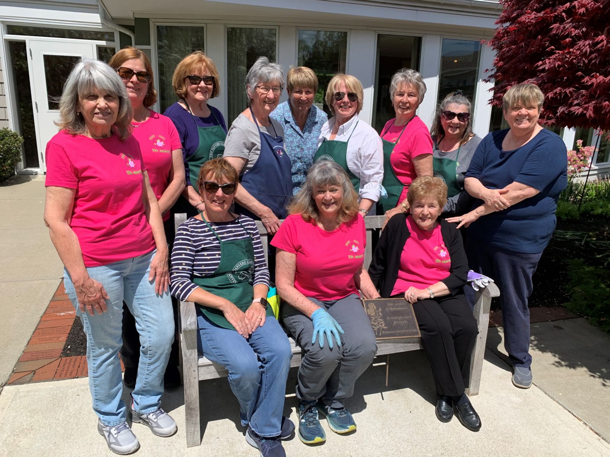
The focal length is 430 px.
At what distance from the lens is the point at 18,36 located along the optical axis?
8789 mm

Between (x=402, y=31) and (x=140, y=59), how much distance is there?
7.08 meters

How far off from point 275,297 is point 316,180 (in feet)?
2.65

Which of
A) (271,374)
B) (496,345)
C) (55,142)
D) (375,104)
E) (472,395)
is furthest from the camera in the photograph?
(375,104)

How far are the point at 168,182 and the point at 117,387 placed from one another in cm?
124

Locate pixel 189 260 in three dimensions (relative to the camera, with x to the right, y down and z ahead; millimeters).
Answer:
(-677, 186, 2525)

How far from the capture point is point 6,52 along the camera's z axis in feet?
28.9

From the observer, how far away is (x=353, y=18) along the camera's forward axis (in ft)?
25.4

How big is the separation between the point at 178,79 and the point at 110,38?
7.57 m

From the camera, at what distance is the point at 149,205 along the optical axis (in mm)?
2465

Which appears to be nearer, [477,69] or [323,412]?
[323,412]

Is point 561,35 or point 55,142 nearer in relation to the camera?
point 55,142

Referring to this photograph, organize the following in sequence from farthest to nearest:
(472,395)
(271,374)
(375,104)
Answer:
(375,104)
(472,395)
(271,374)

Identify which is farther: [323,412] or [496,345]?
[496,345]

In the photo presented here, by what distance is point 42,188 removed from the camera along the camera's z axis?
28.0ft

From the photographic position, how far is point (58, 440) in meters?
2.43

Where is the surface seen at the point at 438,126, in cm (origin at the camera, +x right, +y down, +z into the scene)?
(109, -83, 353)

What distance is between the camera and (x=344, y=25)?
8.05 meters

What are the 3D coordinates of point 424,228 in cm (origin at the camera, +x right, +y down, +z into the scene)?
(82, 0, 297)

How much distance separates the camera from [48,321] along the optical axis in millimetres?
3729

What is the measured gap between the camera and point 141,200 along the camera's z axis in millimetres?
2350

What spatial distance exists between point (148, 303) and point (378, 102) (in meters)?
7.46

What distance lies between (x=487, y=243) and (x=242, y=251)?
180 cm
